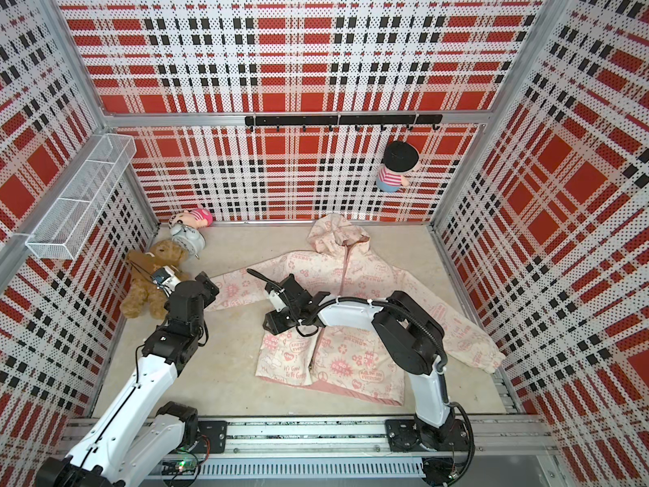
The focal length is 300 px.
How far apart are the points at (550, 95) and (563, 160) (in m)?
0.178
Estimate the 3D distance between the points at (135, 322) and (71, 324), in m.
0.171
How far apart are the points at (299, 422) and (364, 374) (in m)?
0.219
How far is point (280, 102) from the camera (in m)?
0.893
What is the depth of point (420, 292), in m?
1.009
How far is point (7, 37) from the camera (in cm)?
62.0
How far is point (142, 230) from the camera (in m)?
1.200
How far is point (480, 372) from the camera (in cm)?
84.7
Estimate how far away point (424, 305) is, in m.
0.982
